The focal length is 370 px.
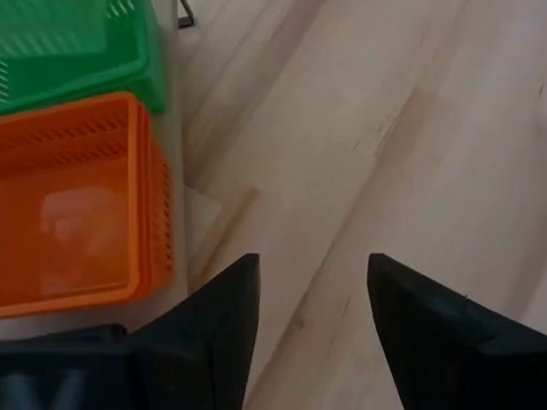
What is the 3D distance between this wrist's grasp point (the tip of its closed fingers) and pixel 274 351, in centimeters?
18.3

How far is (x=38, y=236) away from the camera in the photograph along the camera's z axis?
25.8 centimetres

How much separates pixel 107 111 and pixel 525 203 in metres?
0.291

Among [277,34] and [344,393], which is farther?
[277,34]

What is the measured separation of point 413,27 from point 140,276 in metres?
0.299

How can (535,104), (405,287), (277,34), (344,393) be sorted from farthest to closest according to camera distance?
(277,34)
(535,104)
(344,393)
(405,287)

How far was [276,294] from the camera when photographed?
0.280 meters

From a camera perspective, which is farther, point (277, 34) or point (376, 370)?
point (277, 34)

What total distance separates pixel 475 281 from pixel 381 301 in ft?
0.670

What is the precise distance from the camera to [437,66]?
30.5cm

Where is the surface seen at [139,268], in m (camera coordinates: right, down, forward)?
(-0.065, 0.031, 0.179)

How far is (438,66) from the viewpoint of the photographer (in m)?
0.305

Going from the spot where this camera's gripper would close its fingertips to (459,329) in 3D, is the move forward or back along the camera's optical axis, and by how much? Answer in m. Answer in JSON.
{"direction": "back", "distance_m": 0.047}

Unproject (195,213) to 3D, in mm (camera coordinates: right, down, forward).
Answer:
(-65, 7, 308)

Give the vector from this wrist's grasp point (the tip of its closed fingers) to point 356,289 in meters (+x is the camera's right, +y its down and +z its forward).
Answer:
(0.048, 0.043, 0.162)

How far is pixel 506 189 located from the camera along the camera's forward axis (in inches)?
10.63

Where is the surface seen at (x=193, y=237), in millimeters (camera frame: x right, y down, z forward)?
(-65, 27, 303)

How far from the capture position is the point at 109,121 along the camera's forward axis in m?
0.222

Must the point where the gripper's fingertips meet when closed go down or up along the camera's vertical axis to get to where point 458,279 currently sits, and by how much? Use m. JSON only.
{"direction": "down", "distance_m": 0.033}

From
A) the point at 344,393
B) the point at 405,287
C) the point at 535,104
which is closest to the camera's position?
the point at 405,287

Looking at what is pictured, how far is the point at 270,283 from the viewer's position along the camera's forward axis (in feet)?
0.928

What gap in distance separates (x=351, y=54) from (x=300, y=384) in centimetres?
27.2

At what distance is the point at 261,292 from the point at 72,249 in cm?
13.5

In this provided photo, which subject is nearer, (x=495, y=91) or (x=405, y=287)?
(x=405, y=287)

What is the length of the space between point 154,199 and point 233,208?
0.090 meters

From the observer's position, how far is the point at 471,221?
26.9 cm

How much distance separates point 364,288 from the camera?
0.886 ft
